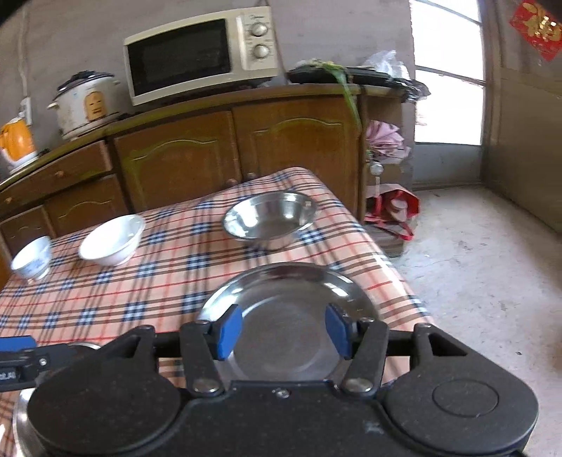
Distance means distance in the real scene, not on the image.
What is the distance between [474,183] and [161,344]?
2.321 metres

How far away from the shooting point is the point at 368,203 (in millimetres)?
1079

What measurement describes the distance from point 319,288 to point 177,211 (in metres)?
0.414

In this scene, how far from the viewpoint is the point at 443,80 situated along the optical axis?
1246 millimetres

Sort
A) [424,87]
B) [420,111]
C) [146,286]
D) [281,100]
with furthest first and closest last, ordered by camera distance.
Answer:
1. [420,111]
2. [424,87]
3. [281,100]
4. [146,286]

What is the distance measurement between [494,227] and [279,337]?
1.540m

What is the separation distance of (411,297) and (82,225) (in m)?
1.015

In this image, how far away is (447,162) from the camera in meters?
1.559

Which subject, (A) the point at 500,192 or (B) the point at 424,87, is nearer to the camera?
(B) the point at 424,87

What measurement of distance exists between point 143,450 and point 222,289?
30.6cm

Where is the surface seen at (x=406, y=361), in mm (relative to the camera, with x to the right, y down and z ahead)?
(132, 123, 238)

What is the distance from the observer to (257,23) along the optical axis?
22.16 inches

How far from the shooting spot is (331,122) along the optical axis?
2.335 feet

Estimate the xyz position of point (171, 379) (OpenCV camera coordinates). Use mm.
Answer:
(-127, 153, 255)

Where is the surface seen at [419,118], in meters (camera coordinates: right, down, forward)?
(0.894, -0.834, 1.392)

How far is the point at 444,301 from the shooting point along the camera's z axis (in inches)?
32.78

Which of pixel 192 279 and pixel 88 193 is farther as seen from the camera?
pixel 88 193

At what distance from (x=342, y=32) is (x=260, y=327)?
51.68 inches

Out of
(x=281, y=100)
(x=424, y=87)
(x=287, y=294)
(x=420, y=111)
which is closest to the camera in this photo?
(x=287, y=294)

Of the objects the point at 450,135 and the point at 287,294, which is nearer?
the point at 287,294

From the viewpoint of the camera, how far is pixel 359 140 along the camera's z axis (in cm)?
76.2

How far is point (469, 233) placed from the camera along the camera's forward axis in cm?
115.2

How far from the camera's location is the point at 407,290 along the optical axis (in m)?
0.328
